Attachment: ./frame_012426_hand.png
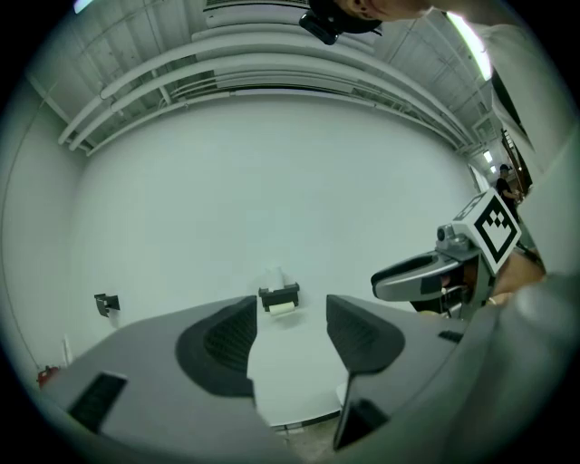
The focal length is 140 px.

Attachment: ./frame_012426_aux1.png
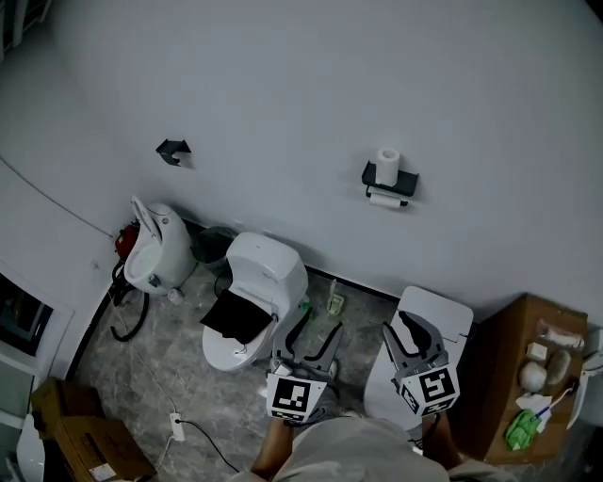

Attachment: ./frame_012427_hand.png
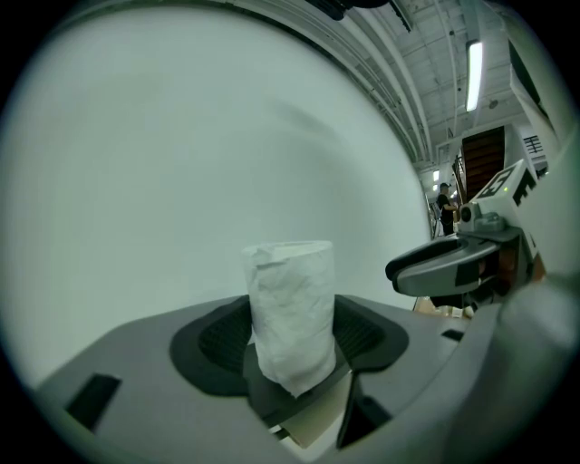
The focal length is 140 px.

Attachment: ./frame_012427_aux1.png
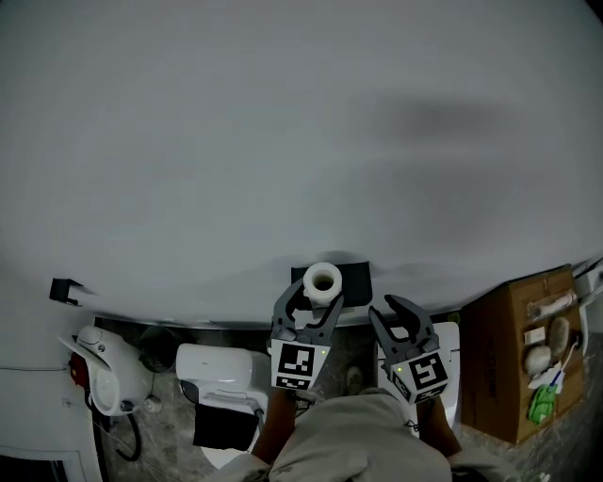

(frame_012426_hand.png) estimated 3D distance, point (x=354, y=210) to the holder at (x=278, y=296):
24 inches.
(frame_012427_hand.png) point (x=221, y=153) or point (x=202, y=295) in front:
Point (x=202, y=295).
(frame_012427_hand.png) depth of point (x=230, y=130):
6 inches.
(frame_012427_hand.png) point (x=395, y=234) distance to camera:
17 inches.
